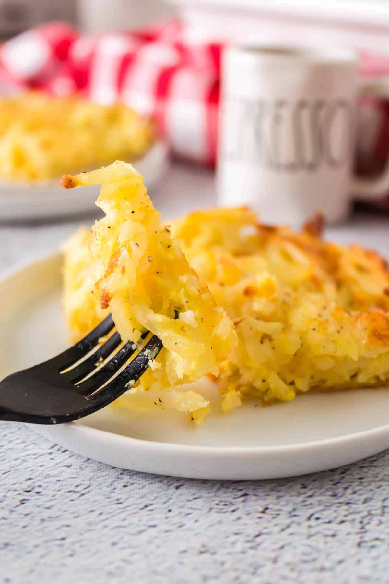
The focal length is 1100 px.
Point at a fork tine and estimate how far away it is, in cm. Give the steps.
Location: (108, 368)
Edges: (80, 392), (148, 332)
Span in pixels = √((148 - 80)² + (392 - 332)²) = 91 px
Real span ≈ 2.8 cm
Distance = focal length · real span / span in pixels = 1100 · 2.8 / 91 = 33.8 cm
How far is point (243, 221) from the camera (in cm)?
42.5
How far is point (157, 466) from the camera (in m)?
0.31
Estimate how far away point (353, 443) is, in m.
0.31
